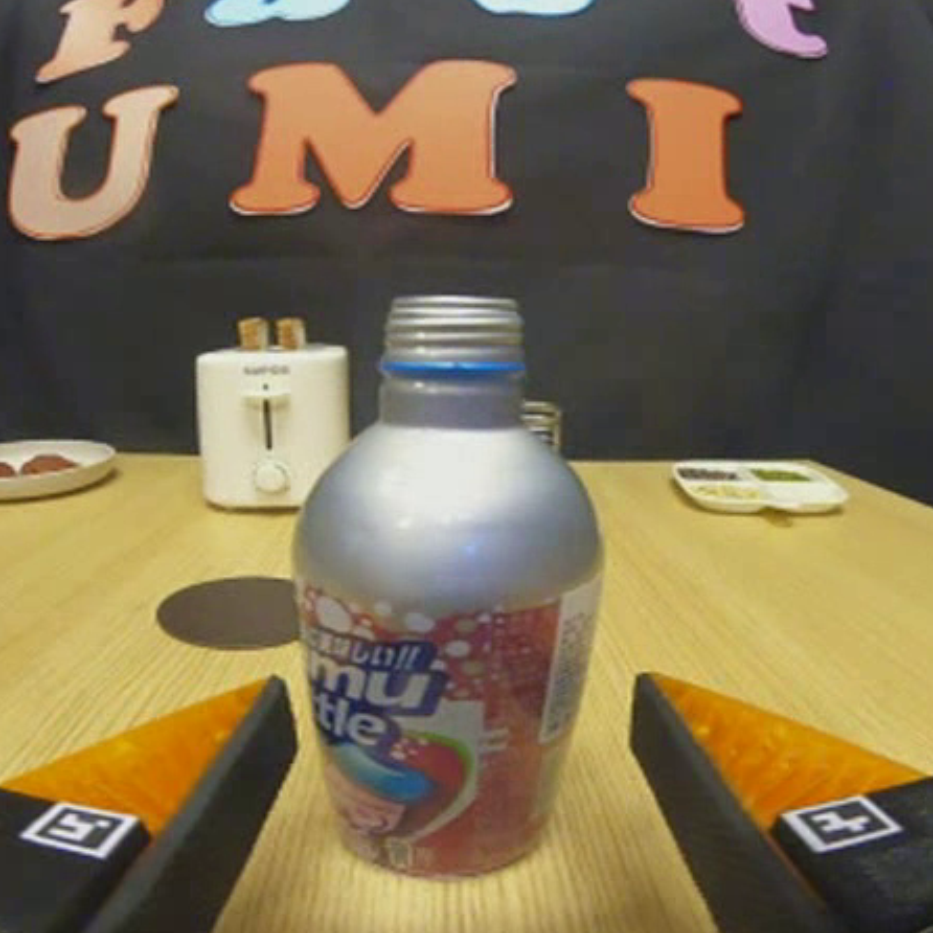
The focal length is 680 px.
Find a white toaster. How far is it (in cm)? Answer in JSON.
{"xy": [272, 421], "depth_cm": 60.2}
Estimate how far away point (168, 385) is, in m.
0.865
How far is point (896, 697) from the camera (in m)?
0.253
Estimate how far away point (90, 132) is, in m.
0.795
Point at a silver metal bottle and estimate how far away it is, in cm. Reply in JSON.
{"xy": [448, 597], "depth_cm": 13.4}
